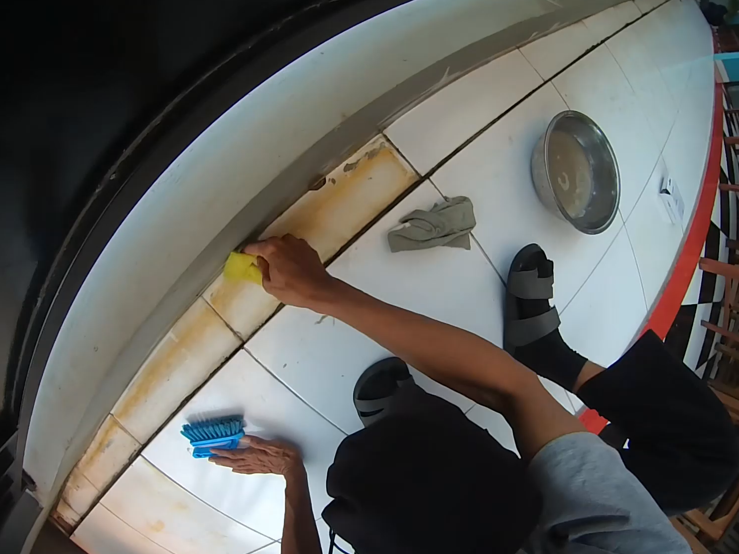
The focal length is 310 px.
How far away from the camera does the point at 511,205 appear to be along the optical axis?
500 millimetres

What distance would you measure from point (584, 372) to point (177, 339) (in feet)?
2.254

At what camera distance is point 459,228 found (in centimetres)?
44.0

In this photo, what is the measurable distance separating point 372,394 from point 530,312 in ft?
0.997

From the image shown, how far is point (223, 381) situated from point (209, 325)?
0.098 m

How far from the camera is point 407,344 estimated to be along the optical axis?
316mm

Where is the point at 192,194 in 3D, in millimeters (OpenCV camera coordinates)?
(-153, -71, 226)

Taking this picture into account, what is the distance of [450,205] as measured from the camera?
0.446 m

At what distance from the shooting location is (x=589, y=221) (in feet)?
1.568

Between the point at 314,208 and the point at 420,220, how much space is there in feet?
0.535

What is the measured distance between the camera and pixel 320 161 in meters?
0.451

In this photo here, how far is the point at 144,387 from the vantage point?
451 mm

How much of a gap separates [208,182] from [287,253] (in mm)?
142

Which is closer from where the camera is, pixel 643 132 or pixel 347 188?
pixel 347 188

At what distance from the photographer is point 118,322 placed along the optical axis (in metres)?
0.234

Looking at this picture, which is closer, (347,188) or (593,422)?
(347,188)

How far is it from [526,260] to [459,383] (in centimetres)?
24.6

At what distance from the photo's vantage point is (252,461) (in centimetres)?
45.0

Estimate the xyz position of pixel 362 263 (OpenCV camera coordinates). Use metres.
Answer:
(-0.010, -0.020, 0.452)

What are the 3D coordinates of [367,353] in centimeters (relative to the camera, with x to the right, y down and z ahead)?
(-0.3, 12.4, 48.6)
